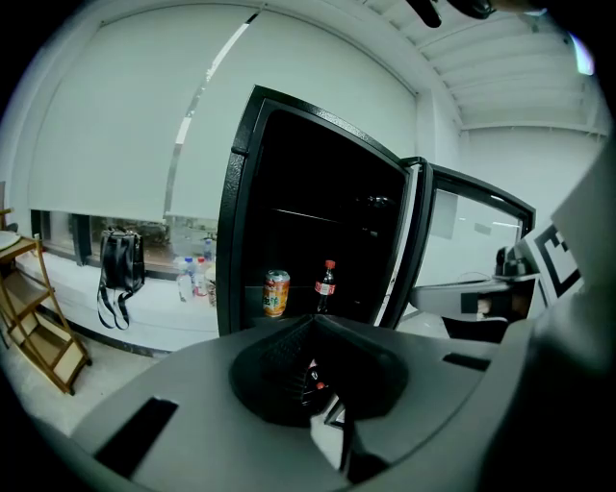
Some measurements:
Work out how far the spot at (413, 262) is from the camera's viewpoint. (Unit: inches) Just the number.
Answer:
10.7
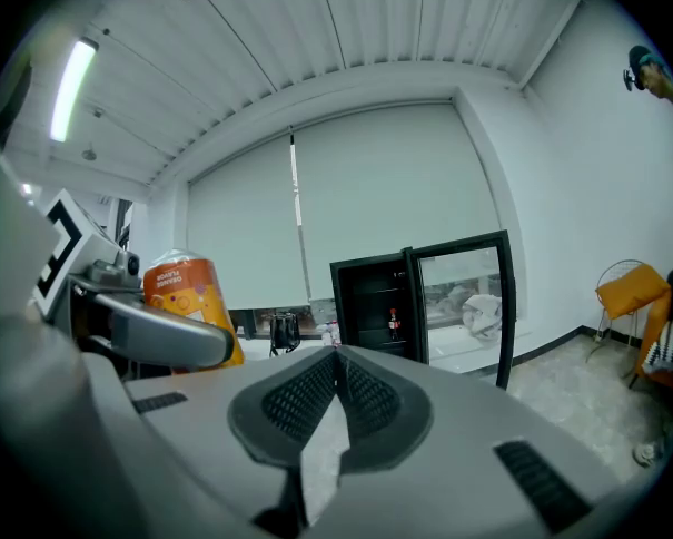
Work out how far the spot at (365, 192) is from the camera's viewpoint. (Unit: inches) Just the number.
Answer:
52.1
